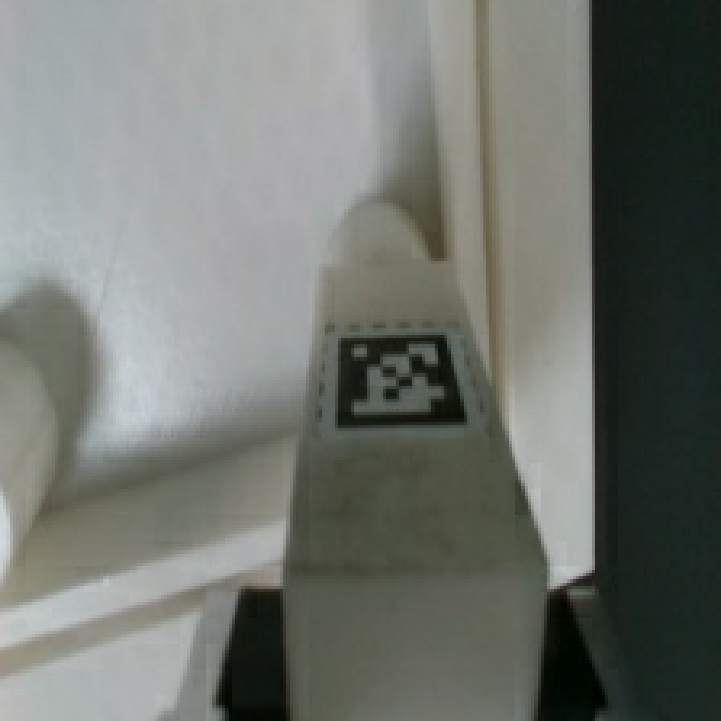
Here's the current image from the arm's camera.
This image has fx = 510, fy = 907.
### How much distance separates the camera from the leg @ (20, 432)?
13.8cm

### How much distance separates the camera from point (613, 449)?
16.0cm

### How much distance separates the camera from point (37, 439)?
14.1cm

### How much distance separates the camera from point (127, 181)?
13.4cm

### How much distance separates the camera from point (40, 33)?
12.5cm

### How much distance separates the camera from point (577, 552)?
13.6cm

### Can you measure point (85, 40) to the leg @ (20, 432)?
6.2cm

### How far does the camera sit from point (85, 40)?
12.5cm

